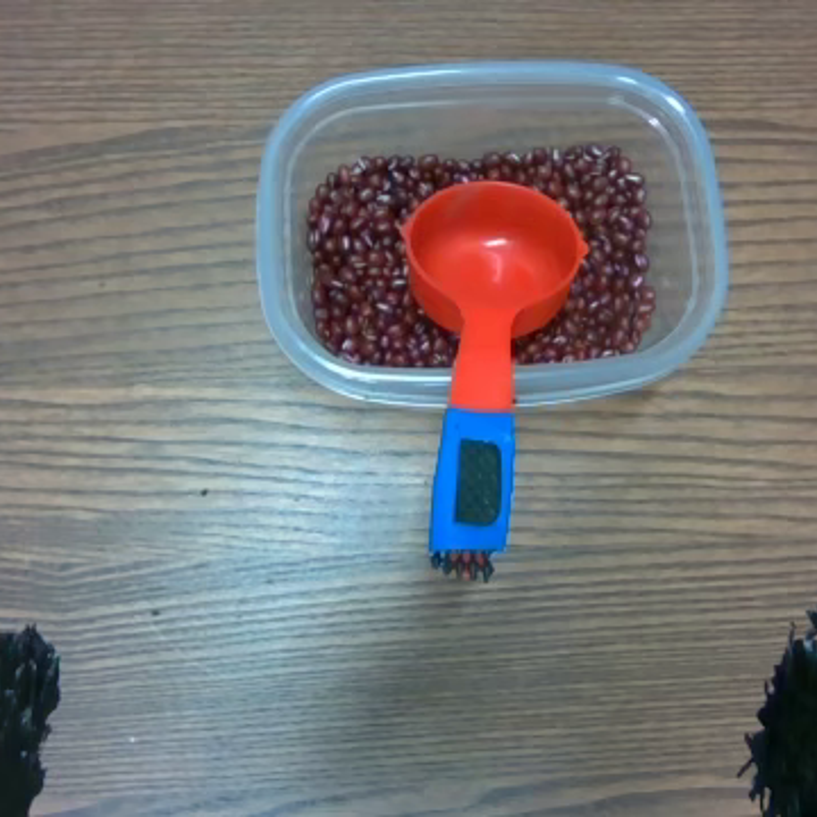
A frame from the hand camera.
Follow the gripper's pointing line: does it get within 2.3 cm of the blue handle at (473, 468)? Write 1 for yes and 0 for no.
0

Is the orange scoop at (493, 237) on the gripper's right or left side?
right

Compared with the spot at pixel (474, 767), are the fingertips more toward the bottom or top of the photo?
top

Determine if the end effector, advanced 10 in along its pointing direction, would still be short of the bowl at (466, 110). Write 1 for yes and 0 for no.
0

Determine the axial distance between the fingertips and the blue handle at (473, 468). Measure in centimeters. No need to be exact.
12

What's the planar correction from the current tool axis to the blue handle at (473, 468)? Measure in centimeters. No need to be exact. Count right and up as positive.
+2, -4

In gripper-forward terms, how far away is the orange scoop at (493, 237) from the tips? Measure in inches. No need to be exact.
9

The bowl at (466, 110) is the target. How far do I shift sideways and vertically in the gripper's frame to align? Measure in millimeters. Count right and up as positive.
+16, +58

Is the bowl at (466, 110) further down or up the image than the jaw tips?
up

